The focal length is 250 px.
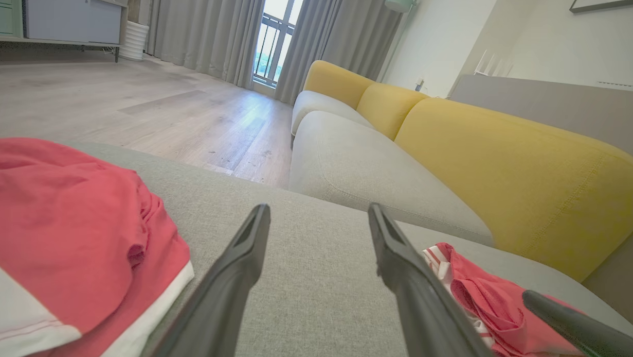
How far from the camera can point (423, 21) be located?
2557mm

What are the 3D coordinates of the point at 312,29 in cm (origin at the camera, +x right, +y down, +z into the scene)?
(-5.2, -188.3, 325.3)

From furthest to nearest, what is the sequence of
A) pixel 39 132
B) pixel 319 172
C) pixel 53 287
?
pixel 39 132 > pixel 319 172 > pixel 53 287

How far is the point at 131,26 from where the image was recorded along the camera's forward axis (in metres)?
2.41

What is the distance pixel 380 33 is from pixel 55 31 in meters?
3.20

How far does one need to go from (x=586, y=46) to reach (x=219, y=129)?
2.07 metres

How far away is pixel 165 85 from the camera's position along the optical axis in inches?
85.14

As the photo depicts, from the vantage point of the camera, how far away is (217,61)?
331.6 centimetres

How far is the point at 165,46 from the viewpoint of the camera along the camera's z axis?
316.0 centimetres

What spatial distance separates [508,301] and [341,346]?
0.17m

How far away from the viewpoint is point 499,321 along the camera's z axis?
0.21 metres

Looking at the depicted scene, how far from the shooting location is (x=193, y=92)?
7.391ft

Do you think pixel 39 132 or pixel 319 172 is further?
pixel 39 132

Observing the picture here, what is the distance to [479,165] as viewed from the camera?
35.63 inches

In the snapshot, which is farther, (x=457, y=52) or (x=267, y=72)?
(x=267, y=72)

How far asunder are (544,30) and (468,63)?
0.43 metres

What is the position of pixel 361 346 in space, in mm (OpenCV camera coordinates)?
(35, 132, 189)

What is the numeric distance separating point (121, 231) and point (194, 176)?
0.20 meters

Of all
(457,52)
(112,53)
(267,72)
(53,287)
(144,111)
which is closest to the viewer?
(53,287)

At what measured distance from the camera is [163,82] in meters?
2.23

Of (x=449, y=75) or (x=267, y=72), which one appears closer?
(x=449, y=75)

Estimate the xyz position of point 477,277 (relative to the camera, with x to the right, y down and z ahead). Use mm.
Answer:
(176, 109, 265)

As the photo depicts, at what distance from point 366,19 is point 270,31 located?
1.26m
